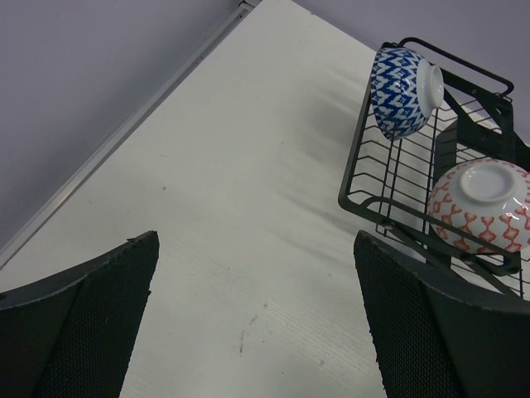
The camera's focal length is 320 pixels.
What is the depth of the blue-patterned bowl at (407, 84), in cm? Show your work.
Actual size ≈ 9.8 cm
Edges: (407, 49), (407, 135)
Size in pixels = 135 - 49 = 86 px
Depth = focal length · actual size / size in pixels = 320 · 9.8 / 86 = 36.5 cm
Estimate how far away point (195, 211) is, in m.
0.415
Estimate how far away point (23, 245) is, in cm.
35.9
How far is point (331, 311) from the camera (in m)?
0.403
